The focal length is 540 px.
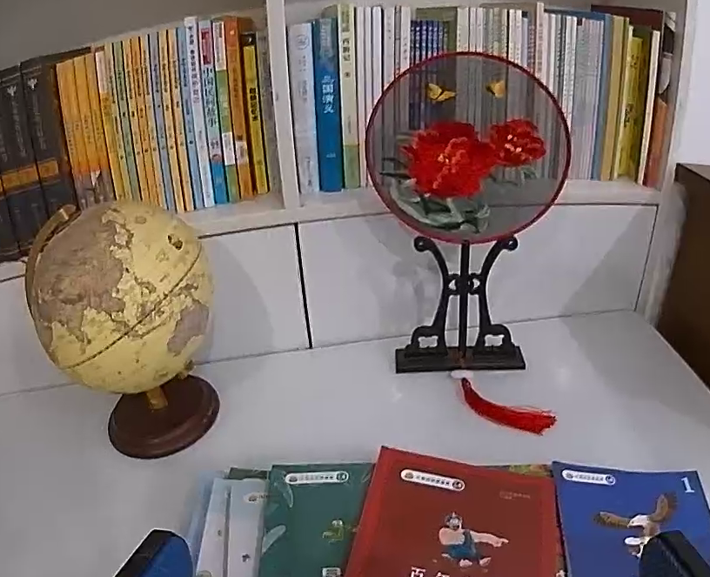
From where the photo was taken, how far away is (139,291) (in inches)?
17.19

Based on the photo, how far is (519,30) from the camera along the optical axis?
1.880ft

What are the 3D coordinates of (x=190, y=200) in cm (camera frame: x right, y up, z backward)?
(-20.1, 11.1, -63.1)

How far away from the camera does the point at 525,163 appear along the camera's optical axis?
51.8 centimetres

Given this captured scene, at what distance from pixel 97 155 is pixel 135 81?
10.1cm

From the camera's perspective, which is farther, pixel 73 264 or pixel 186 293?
pixel 186 293

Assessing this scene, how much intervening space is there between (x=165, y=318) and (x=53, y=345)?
11.3 cm

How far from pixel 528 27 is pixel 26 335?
737 mm

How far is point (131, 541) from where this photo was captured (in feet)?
1.440

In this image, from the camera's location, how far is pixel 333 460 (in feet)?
1.702

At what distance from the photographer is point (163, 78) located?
55.5cm

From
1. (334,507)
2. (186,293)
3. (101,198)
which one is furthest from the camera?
(101,198)

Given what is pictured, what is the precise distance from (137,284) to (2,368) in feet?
1.275

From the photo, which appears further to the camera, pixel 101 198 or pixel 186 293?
pixel 101 198

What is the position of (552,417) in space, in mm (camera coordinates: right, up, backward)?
(214, -137, -544)

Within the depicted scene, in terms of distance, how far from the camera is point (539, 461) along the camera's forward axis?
493 millimetres

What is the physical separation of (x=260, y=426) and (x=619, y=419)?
1.319ft

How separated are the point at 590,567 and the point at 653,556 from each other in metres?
0.353

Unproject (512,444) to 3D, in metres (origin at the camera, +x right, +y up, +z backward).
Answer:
(0.161, -0.158, -0.518)

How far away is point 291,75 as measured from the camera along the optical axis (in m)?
0.576

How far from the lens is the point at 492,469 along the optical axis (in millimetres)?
460

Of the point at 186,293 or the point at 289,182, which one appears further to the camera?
the point at 289,182

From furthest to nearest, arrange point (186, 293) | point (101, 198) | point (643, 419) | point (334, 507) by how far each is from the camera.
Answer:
point (101, 198) > point (643, 419) > point (186, 293) > point (334, 507)
